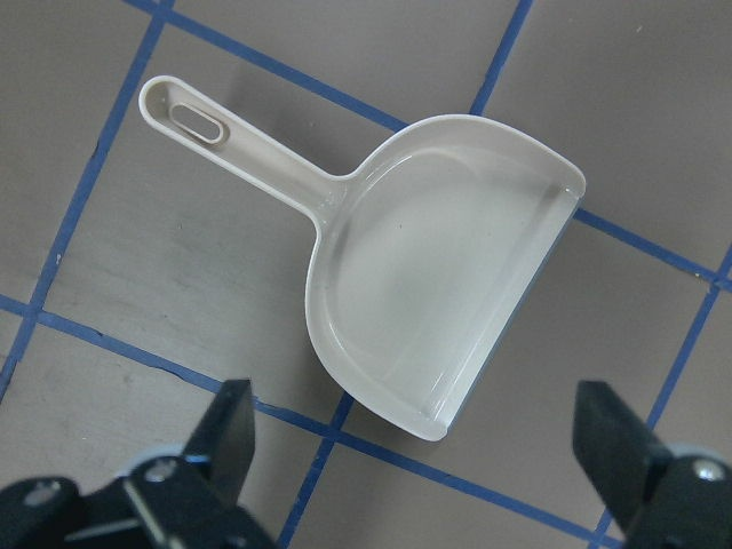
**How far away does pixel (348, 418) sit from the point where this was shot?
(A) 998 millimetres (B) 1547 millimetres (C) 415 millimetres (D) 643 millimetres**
C

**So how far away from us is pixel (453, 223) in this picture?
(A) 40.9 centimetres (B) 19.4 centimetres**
A

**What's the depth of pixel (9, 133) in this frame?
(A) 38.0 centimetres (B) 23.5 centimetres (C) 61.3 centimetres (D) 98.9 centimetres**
A

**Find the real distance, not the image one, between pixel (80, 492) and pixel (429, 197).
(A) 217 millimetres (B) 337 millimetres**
B

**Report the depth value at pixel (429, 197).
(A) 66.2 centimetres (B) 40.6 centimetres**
B

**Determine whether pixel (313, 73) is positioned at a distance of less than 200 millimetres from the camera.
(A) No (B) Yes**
A

